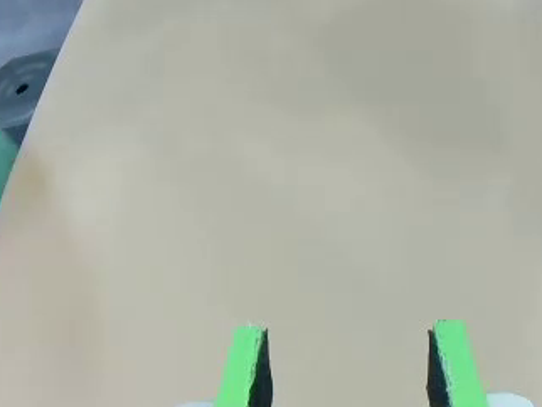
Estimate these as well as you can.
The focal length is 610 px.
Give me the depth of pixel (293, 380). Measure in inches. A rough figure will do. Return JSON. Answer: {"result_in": 13}
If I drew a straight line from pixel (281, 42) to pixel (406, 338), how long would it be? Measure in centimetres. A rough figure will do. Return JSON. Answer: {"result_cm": 29}
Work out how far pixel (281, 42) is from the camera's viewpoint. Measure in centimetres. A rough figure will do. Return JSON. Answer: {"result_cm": 50}
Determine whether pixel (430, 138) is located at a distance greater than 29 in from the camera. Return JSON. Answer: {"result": false}
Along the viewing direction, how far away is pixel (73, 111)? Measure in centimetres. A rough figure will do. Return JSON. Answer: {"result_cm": 51}
